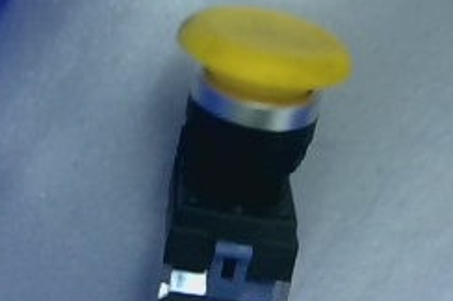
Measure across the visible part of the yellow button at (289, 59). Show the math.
Actual span ≈ 3.6 cm
Edges: (181, 41), (349, 69)
Span in the image = √((349 - 181)² + (69 - 41)²) = 170 px
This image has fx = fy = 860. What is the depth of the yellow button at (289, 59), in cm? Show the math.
Depth = focal length · actual span / span in the image = 860 · 3.6 / 170 = 18.2 cm
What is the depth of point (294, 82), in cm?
17.5
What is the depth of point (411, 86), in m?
0.215
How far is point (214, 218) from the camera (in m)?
0.182
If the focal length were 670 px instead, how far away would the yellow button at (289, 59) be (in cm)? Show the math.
Depth = focal length · actual span / span in the image = 670 · 3.6 / 170 = 14.2 cm
